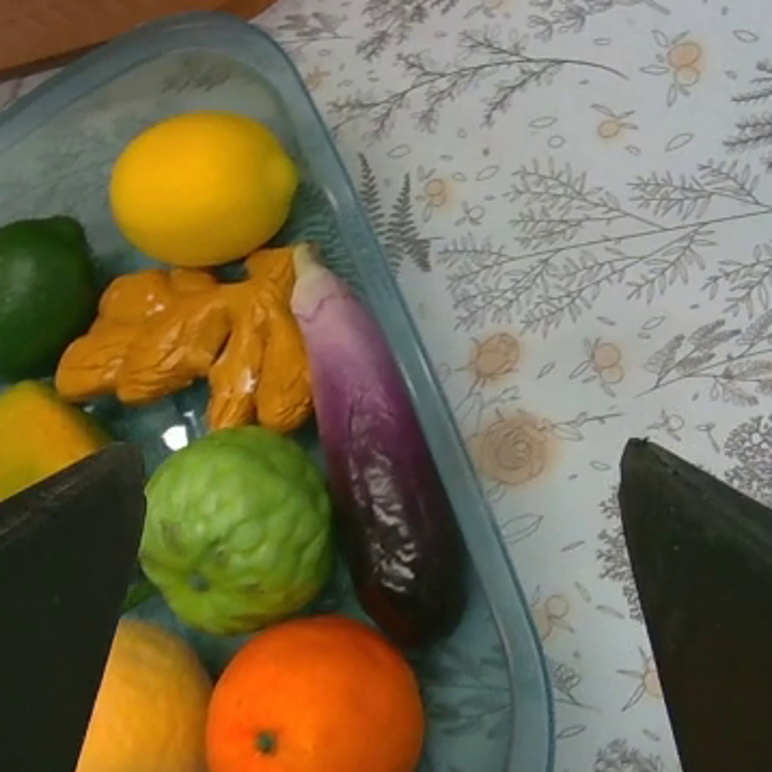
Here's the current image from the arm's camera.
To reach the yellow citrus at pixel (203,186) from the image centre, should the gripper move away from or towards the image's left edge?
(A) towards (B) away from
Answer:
A
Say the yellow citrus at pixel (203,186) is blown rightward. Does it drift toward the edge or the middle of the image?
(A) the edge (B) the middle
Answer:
B
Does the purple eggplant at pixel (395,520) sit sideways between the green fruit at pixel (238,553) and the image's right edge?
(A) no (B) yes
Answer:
B
